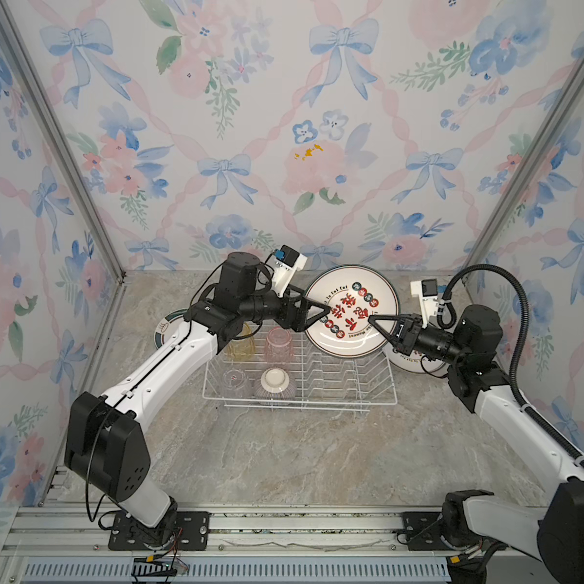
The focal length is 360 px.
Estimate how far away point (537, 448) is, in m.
0.481
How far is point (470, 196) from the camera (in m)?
1.047
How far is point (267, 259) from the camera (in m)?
0.668
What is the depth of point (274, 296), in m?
0.682
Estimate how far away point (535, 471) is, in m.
0.482
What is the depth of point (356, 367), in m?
0.982
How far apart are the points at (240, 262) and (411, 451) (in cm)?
62.4
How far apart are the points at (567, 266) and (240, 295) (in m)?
0.783
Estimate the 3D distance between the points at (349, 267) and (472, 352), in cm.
26.2
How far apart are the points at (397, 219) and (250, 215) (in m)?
0.448
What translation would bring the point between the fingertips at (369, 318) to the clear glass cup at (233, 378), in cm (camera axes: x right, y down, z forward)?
-29.3, 14.4, 10.8
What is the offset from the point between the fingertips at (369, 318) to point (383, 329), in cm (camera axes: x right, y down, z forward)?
2.4, 2.1, -1.5
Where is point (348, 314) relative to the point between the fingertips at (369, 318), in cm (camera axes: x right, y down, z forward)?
-4.5, -0.8, -0.3
